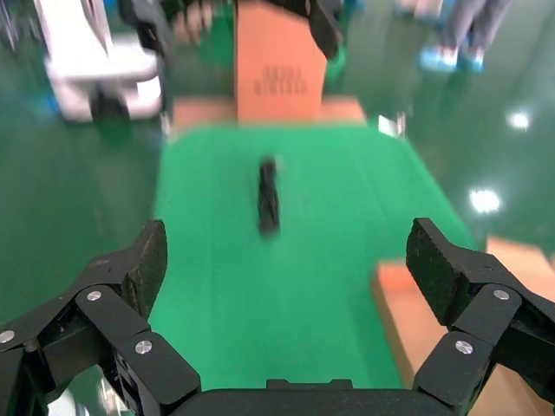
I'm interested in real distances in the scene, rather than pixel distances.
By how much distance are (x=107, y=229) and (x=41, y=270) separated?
11.93 inches

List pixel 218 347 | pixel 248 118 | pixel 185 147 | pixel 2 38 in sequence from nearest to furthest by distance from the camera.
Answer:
pixel 218 347, pixel 185 147, pixel 248 118, pixel 2 38

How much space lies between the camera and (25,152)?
6.447 feet

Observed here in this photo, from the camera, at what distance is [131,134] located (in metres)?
2.123

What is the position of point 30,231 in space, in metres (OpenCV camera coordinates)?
(-1.070, 0.103, 1.593)

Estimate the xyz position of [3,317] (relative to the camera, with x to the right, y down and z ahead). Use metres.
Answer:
(-0.985, 0.395, 1.312)

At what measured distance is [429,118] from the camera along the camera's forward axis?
230.9 cm

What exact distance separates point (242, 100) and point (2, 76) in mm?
1906

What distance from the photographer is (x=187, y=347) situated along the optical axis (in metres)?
0.525

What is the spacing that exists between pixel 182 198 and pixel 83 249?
3.386 ft

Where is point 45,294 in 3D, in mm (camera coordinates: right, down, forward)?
(-875, 325, 1385)

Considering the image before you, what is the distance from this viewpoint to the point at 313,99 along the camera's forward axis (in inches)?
72.26

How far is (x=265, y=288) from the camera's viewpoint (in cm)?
60.8

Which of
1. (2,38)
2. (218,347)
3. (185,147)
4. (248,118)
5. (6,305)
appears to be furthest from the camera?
(2,38)

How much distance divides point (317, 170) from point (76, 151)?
166.0cm

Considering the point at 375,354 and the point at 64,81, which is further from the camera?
the point at 64,81

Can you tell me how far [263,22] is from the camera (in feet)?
5.078

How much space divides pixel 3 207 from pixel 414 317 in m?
1.846

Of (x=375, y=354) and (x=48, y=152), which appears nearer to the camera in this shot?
(x=375, y=354)

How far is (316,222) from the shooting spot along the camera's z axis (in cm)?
72.3

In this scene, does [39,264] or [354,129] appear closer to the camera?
[354,129]

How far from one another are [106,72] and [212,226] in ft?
5.506

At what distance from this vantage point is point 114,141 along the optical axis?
207.0 centimetres
